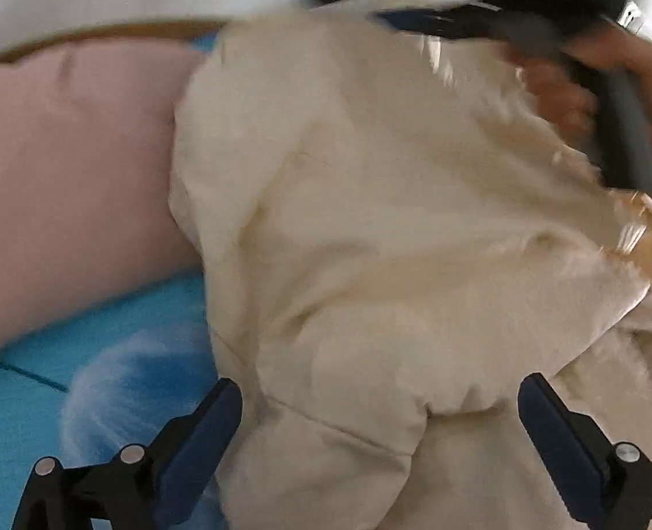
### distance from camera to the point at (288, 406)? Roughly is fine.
Around 0.11 meters.

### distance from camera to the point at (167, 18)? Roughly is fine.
Around 0.26 meters.

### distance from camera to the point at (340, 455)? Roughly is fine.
Around 0.11 meters.

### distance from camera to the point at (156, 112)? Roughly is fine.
Around 0.17 meters.

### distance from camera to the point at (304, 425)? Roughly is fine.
Around 0.11 meters.

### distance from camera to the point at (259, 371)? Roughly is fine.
Around 0.12 meters.

